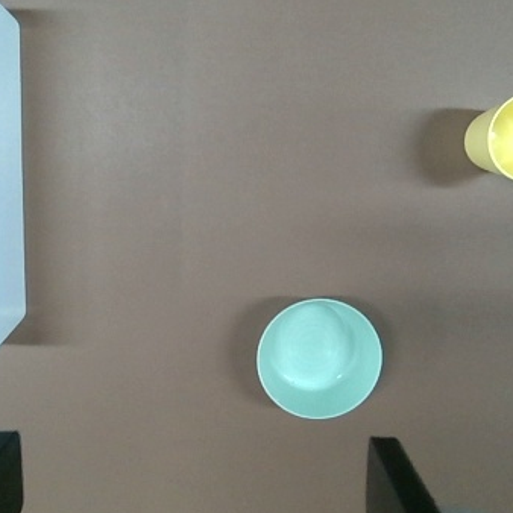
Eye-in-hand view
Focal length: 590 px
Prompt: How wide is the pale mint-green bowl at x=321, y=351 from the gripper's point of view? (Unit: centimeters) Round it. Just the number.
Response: 12

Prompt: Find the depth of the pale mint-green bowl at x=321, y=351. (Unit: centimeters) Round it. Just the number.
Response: 60

